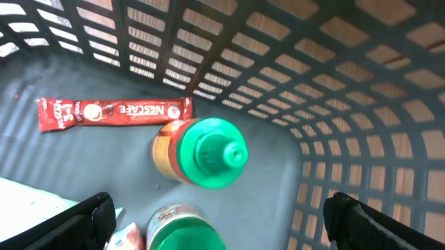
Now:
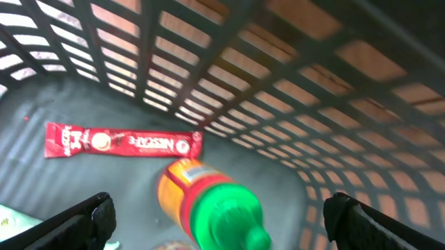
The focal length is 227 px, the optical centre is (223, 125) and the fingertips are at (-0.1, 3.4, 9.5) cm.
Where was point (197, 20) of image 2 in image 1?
out of view
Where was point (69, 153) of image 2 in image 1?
[63, 125]
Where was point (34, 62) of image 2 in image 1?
[15, 36]
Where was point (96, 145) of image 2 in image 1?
[88, 116]
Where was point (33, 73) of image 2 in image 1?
[16, 48]
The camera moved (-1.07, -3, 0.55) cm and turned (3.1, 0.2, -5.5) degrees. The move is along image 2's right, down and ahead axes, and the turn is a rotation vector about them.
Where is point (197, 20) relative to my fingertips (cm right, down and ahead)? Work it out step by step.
In image 1: out of view, so can't triangulate
Depth by eye ≈ 10.5 cm
Right of the camera = (x - centre x) * depth / focal length = (197 - 223) * 10.5 / 227 = -1.2 cm
Down from the camera = (y - centre y) * depth / focal length = (20 - 125) * 10.5 / 227 = -4.9 cm
From the fingertips = (right, down, depth) - fingertips = (-1.2, -4.9, 10.5) - (-0.1, 3.4, 9.5) = (-1.1, -8.3, 1.0) cm
Between the fingers? no
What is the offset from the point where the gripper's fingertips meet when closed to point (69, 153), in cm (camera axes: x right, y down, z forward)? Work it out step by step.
In image 1: (63, 125)
Lens distortion: small
With the camera's turn undone = (63, 125) rotated by (-3.1, -0.2, 5.5) degrees = (62, 122)
Shift in y = 122 - 153 = -31 px
Pixels from centre = 122 - 125 = -3 px
Depth = (focal length * move down - pixels from centre * move ahead) / shift = (227 * (-3) - (-3) * 0.55) / (-31) = (-681 - (-1.65)) / (-31) = -679.35 / (-31) = 21.9 cm
Right of the camera = (x - centre x) * depth / focal length = (69 - 223) * 21.9 / 227 = -14.9 cm
Down from the camera = (y - centre y) * depth / focal length = (153 - 125) * 21.9 / 227 = 2.7 cm
From the fingertips = (right, down, depth) - fingertips = (-14.9, 2.7, 21.9) - (-0.1, 3.4, 9.5) = (-14.8, -0.7, 12.4) cm
Between the fingers? no
